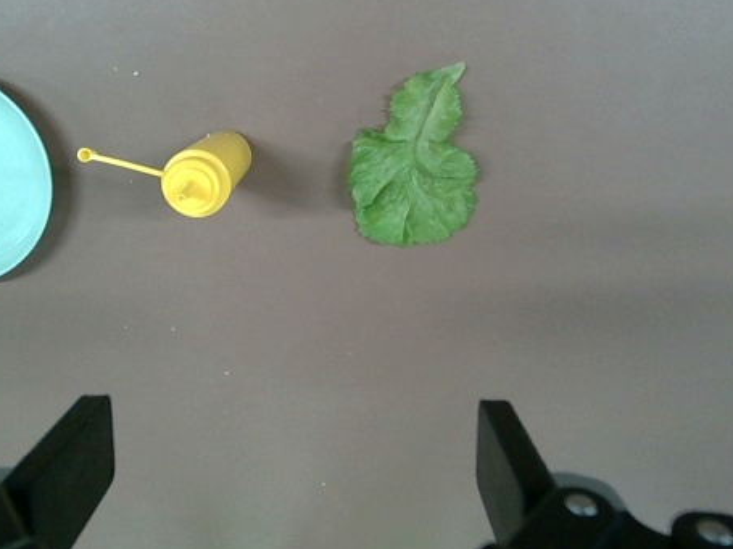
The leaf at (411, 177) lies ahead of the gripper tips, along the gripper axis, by 396 millimeters.
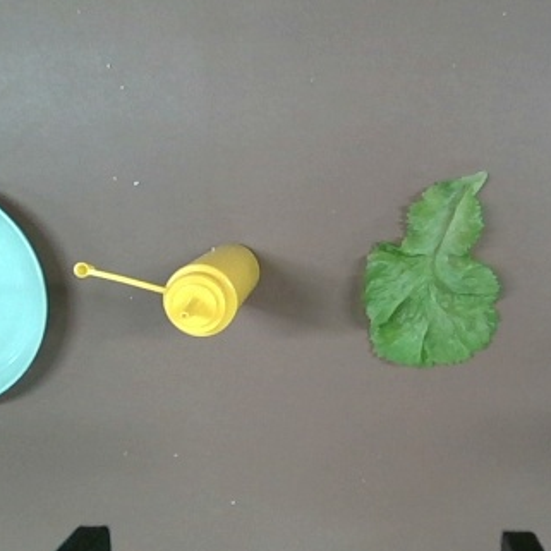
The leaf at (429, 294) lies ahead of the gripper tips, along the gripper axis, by 394 millimeters.
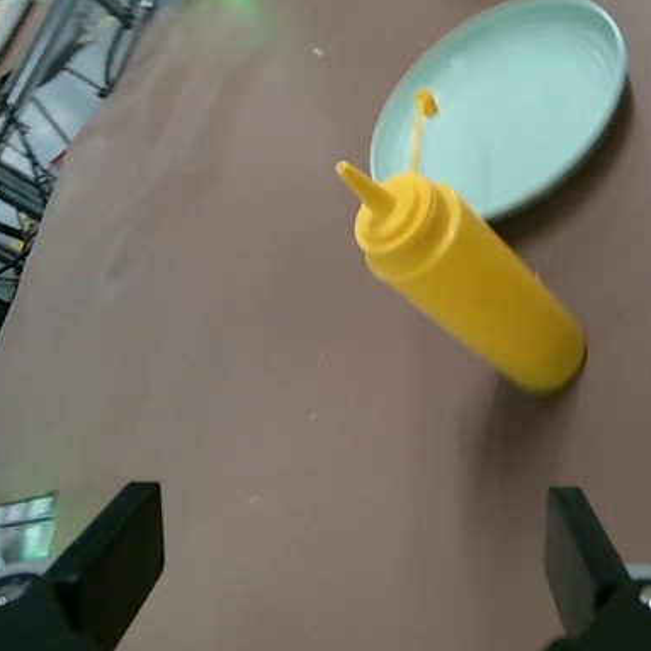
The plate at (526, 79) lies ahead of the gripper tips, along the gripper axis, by 335 millimeters.
